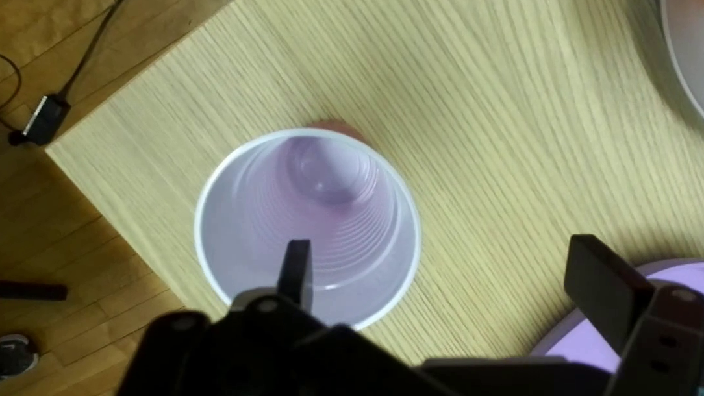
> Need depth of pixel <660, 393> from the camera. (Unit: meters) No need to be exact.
about 0.08 meters
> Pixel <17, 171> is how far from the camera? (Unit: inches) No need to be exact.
about 44 inches
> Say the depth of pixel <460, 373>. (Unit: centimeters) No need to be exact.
about 9 centimeters
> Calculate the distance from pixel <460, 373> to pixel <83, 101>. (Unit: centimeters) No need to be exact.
about 118 centimeters
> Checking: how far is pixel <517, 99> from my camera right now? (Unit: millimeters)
about 289 millimeters
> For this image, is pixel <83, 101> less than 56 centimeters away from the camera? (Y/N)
N
